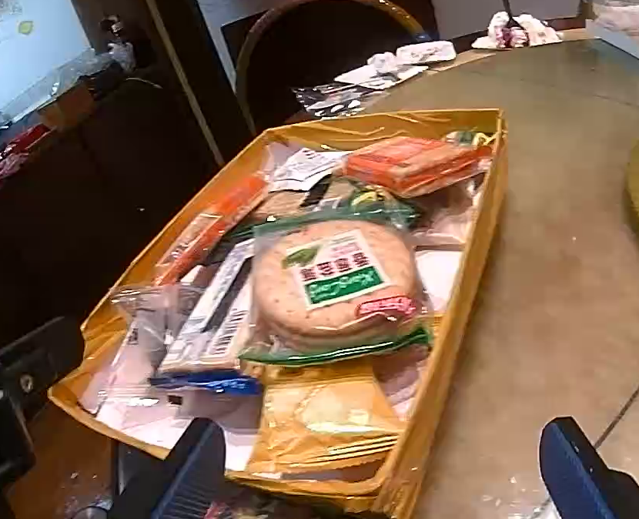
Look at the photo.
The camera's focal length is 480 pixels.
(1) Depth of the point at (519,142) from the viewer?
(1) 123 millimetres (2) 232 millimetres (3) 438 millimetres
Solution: (3)
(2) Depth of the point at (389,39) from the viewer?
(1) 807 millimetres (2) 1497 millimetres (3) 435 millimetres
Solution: (2)
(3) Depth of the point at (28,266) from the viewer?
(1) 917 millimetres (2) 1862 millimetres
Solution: (1)
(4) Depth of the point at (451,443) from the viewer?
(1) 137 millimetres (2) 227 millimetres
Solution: (2)
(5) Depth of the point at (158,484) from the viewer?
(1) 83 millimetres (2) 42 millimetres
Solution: (1)
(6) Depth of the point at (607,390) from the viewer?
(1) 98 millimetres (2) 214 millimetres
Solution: (2)
